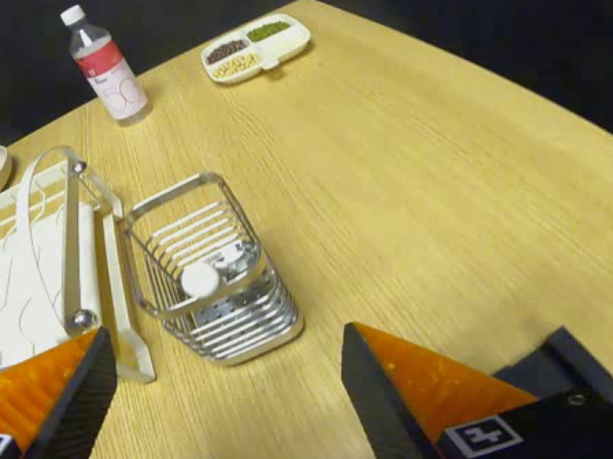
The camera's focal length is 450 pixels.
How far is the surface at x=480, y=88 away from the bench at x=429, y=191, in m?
0.162
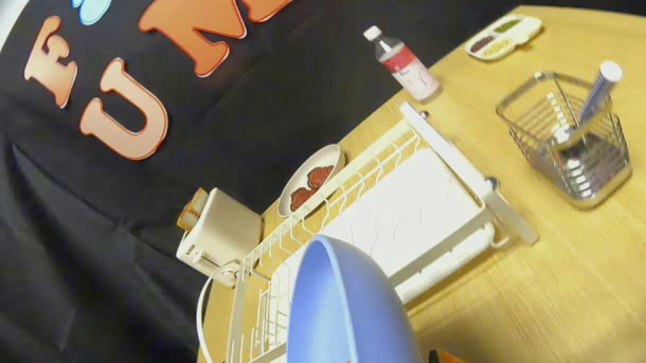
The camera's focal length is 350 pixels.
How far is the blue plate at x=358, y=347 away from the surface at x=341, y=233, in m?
0.401
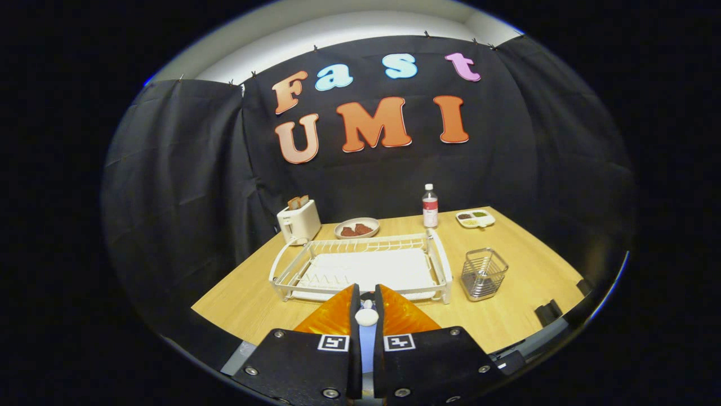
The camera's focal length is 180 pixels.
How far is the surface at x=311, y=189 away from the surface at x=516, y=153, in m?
1.118
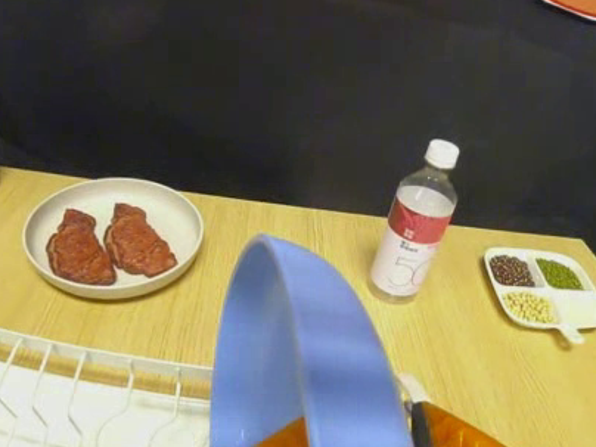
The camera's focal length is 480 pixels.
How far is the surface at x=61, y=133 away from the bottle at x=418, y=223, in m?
0.542
